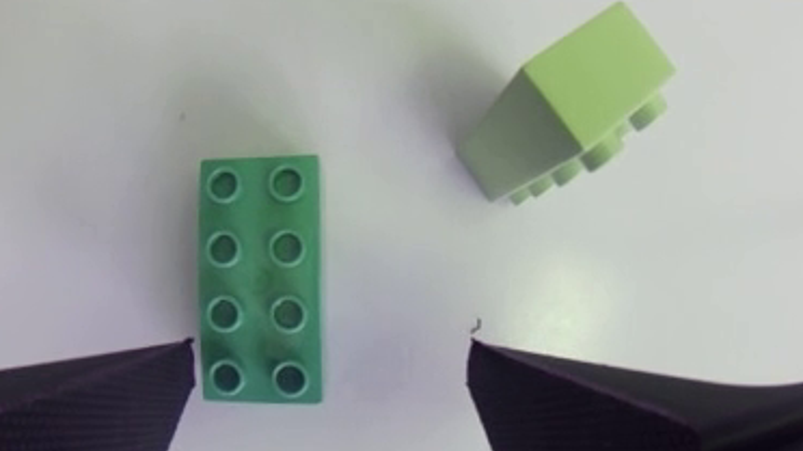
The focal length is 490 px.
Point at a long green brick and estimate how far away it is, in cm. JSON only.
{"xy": [260, 279], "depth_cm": 11.9}
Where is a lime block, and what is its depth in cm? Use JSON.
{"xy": [568, 102], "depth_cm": 7.8}
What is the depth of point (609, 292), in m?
0.14
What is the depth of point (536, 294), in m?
0.14
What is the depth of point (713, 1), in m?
0.14
